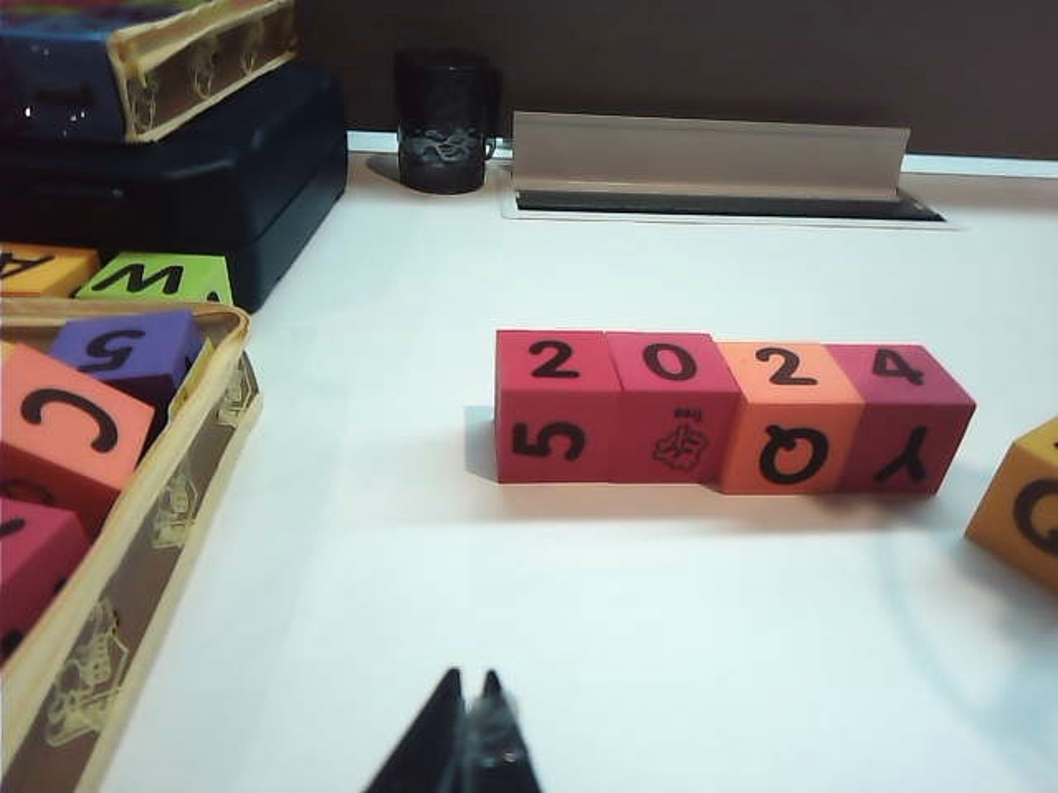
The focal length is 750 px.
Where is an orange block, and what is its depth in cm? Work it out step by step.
Location: (799, 408)
Opposite edges: (791, 344), (791, 493)
Size in the image = 493 − 344 = 149 px
True size ≈ 6.8 cm
Depth = focal length × true size ÷ size in the image = 750 × 6.8 ÷ 149 = 34.2 cm
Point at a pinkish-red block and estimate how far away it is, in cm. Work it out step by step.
Location: (556, 379)
Opposite edges: (557, 331), (557, 481)
Size in the image = 481 − 331 = 150 px
True size ≈ 6.8 cm
Depth = focal length × true size ÷ size in the image = 750 × 6.8 ÷ 150 = 34.0 cm
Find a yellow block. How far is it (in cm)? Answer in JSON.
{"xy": [1015, 519], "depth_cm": 30.2}
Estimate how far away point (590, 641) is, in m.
0.264
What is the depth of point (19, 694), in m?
0.180
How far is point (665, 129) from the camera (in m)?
0.678
